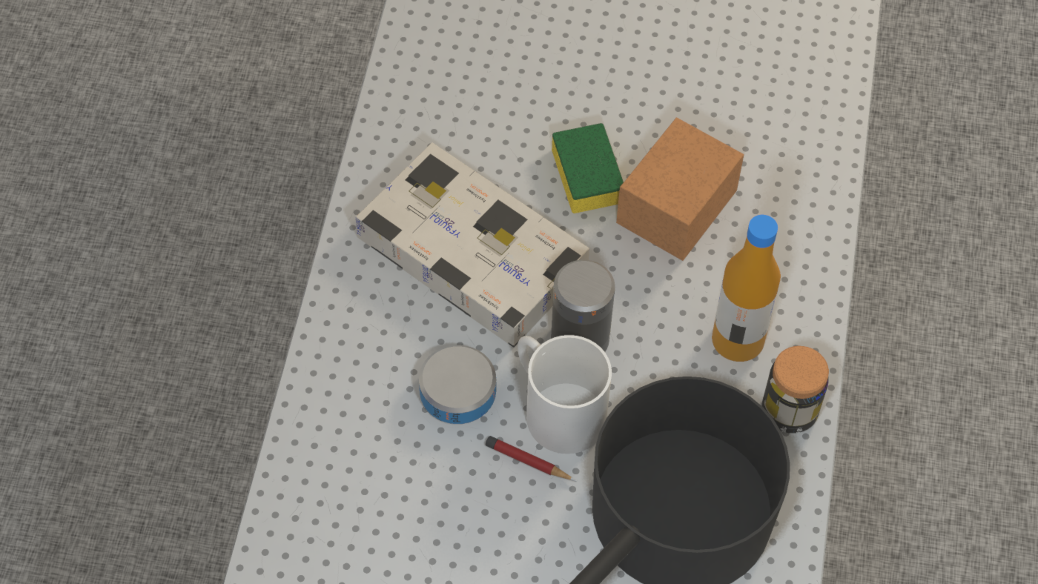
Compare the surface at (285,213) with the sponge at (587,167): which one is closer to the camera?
The sponge at (587,167).
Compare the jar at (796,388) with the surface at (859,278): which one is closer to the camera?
The jar at (796,388).
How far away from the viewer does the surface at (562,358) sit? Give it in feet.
I'd estimate 6.8 feet.
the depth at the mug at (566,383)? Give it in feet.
It's 6.9 feet away.
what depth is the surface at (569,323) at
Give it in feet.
Roughly 6.7 feet from the viewpoint.
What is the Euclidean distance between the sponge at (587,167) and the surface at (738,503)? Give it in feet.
1.5 feet or so.
